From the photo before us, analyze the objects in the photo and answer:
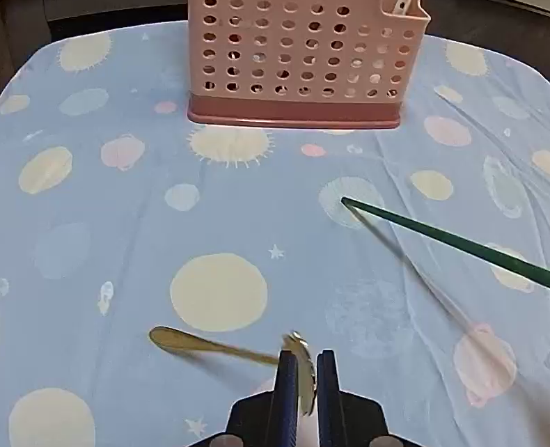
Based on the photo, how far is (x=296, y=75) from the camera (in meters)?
0.32

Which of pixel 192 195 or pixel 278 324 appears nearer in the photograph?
pixel 278 324

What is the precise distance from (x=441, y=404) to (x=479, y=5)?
2.902 feet

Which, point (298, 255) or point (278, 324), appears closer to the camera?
point (278, 324)

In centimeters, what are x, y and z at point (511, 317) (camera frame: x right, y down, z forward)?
(14.7, 5.7, 23.5)

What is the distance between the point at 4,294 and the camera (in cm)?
22.2

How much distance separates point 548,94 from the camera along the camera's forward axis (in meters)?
0.47

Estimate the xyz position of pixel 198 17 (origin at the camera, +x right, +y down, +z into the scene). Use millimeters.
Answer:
(-57, -150, 284)

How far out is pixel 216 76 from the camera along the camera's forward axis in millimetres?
321

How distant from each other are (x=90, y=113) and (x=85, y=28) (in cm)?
53.2

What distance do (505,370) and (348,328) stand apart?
3.81 inches

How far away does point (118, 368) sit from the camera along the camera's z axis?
0.655 ft

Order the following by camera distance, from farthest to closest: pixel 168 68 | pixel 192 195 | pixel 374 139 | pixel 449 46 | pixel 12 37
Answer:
pixel 12 37 → pixel 449 46 → pixel 168 68 → pixel 374 139 → pixel 192 195

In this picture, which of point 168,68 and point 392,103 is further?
point 168,68

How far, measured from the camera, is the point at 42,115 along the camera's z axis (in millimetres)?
348

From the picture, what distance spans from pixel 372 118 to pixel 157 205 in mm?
197

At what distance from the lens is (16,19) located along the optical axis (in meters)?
0.67

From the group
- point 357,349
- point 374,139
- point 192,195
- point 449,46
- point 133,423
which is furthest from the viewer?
point 449,46

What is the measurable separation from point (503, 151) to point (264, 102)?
0.735ft

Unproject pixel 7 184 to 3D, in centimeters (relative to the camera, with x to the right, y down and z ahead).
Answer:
(-20.8, -3.3, 28.5)

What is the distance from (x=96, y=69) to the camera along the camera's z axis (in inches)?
15.77

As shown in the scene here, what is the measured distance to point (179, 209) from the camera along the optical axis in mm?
276

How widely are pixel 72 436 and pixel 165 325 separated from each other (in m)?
0.08
